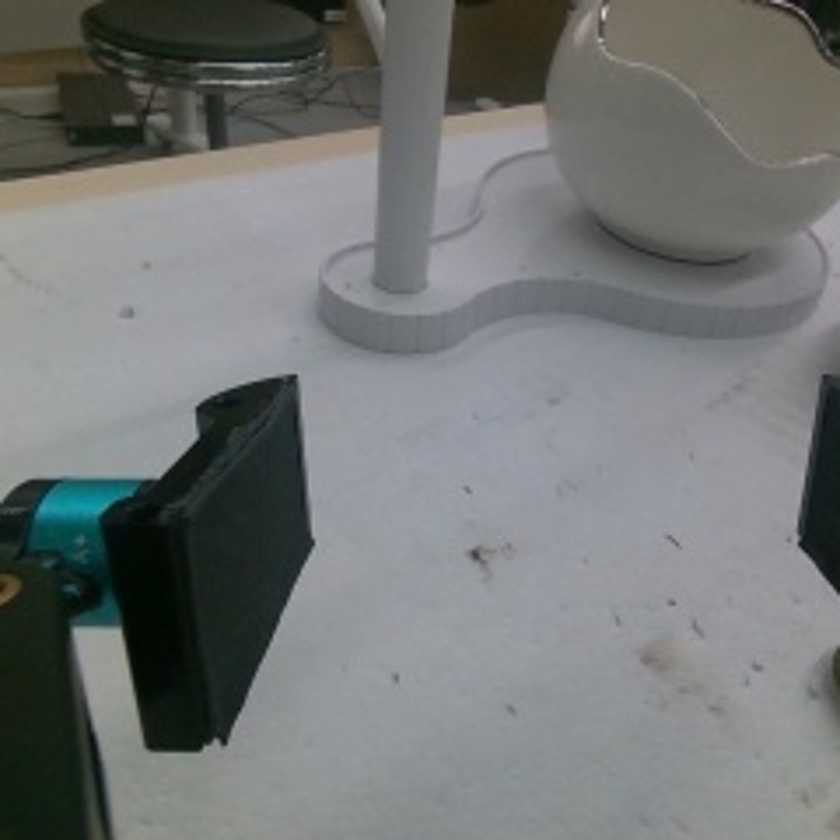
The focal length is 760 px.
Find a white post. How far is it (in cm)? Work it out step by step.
Pixel: (414, 61)
Opposite edges: (382, 143), (438, 148)
Size in pixels = sqrt((438 - 382)^2 + (148 - 143)^2) = 56 px
True size ≈ 1.8 cm
Depth = focal length * true size / size in pixels = 760 * 1.8 / 56 = 24.4 cm
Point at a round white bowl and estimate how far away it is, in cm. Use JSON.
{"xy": [663, 127], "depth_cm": 27.4}
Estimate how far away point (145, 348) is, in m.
0.25
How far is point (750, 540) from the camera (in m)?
0.22
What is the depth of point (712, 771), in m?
0.16
